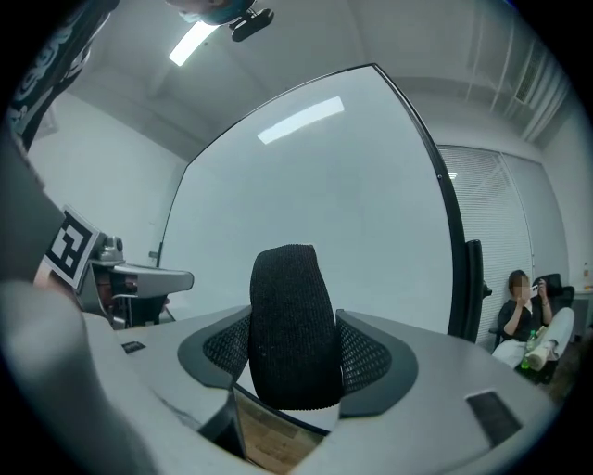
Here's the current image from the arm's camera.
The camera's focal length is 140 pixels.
When point (x=258, y=176) and point (x=397, y=165) are compared by camera distance, the farther is point (x=258, y=176).
When point (x=239, y=133) and point (x=246, y=279) are compared by camera distance, the farther is point (x=239, y=133).
When point (x=401, y=135) and point (x=199, y=138) are compared by camera distance, the farther is point (x=199, y=138).
Point (x=272, y=195) is at a depth of 0.258 metres.
